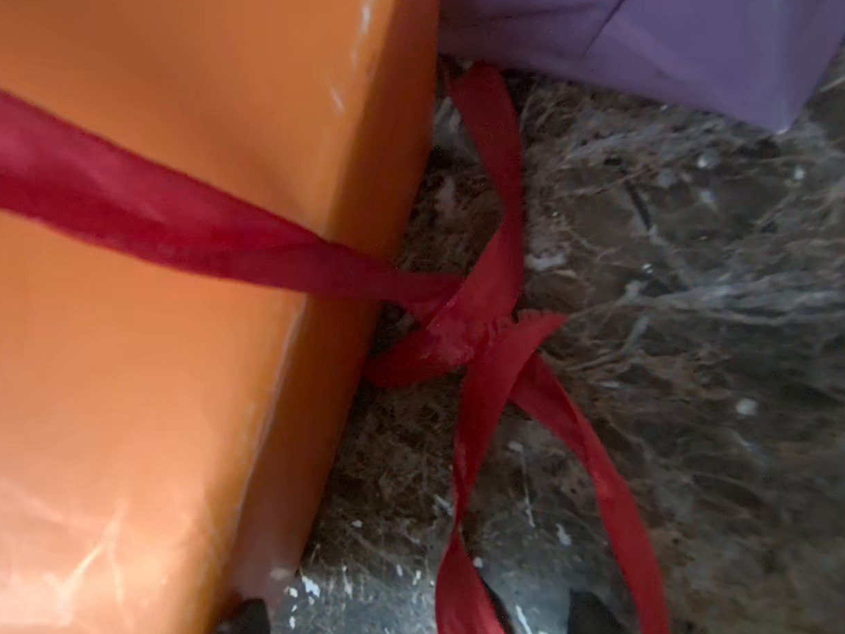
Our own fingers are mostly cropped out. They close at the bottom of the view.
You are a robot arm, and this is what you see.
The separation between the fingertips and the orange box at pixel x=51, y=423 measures 7.6 centimeters.
